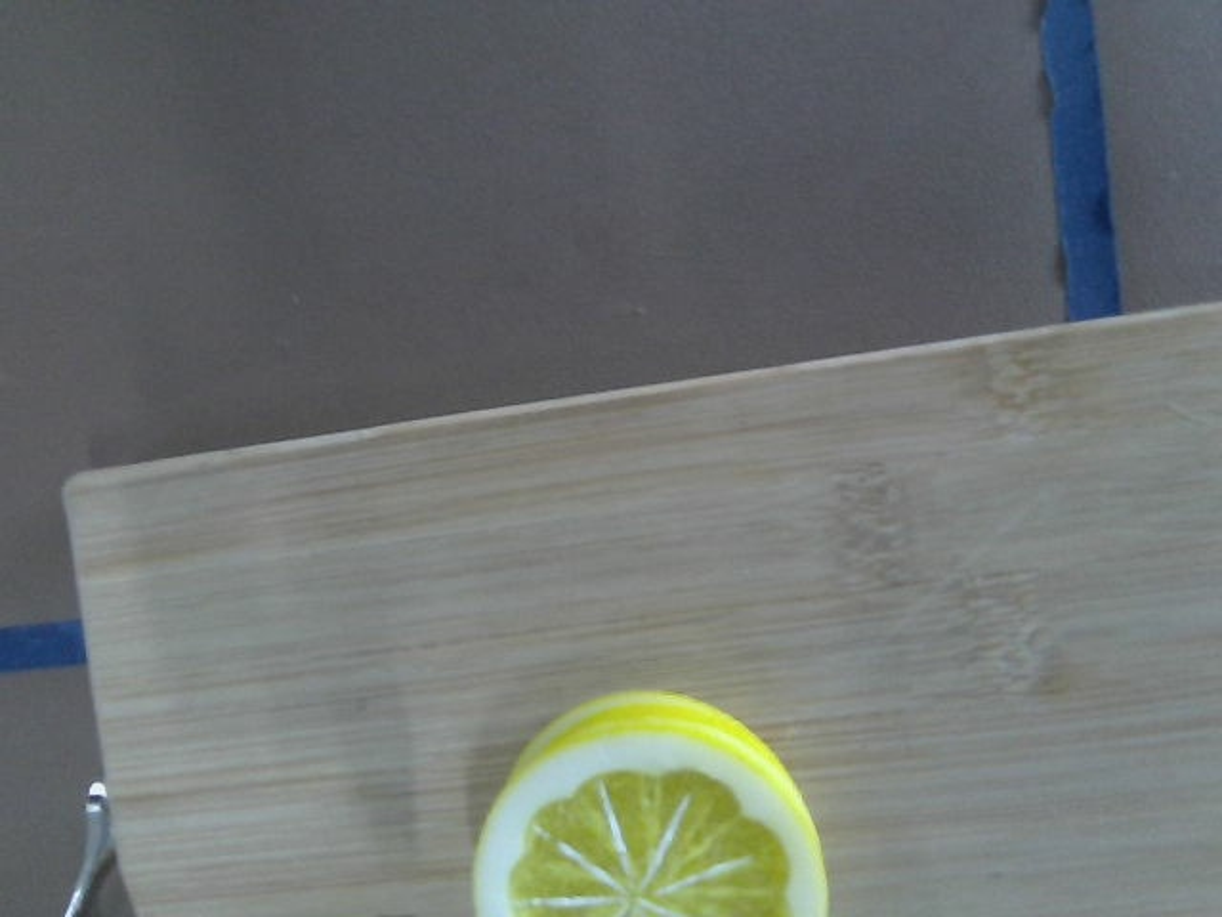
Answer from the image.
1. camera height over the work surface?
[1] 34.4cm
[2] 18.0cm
2
